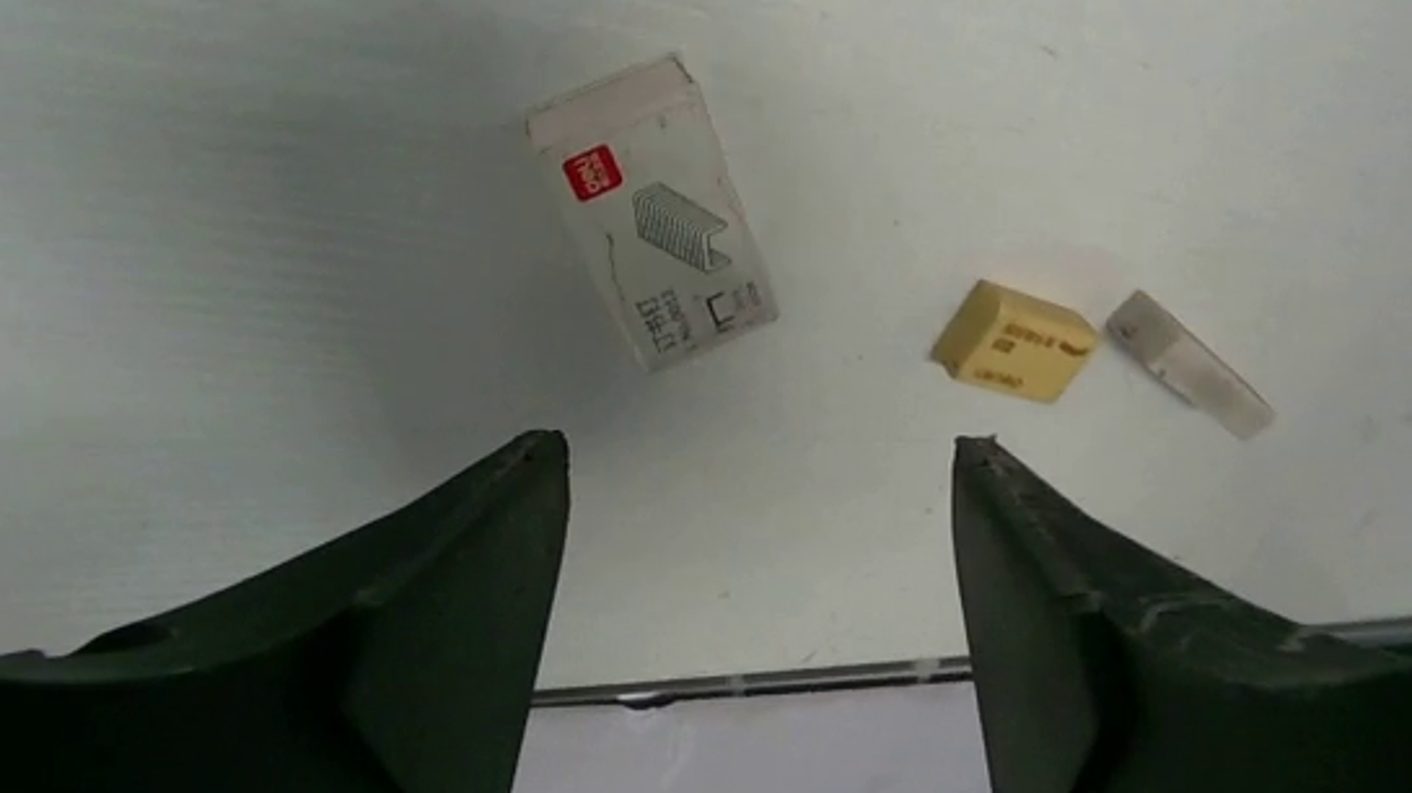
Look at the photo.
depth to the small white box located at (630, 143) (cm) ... 17
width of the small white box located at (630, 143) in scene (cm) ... 3
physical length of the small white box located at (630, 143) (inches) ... 2
